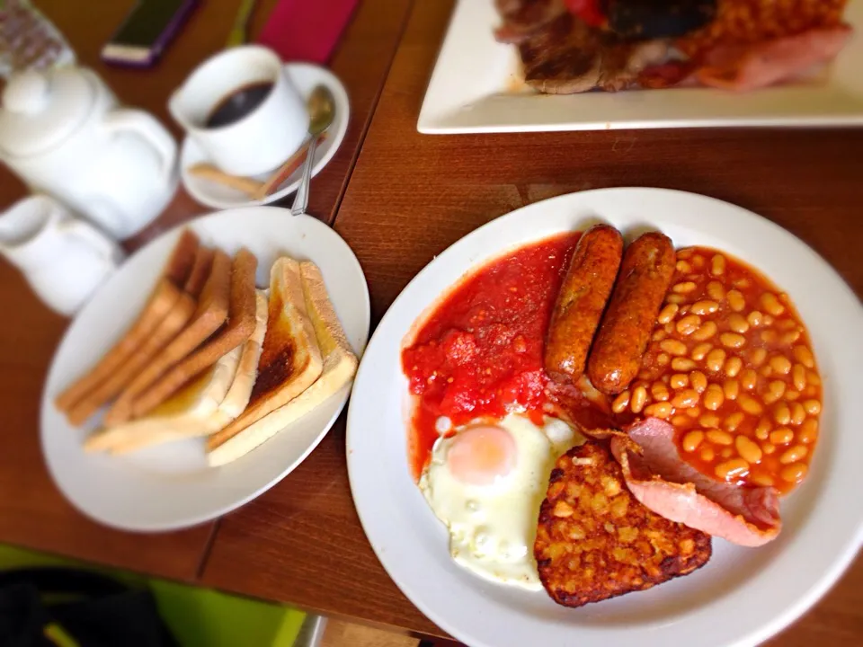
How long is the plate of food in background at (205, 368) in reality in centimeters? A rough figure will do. It's 23 centimetres long.
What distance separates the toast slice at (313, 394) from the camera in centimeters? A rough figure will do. Roughly 48 centimetres.
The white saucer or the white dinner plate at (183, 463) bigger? I'd go with the white dinner plate.
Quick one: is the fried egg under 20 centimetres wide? Yes
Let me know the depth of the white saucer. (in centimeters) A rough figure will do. It's about 59 centimetres away.
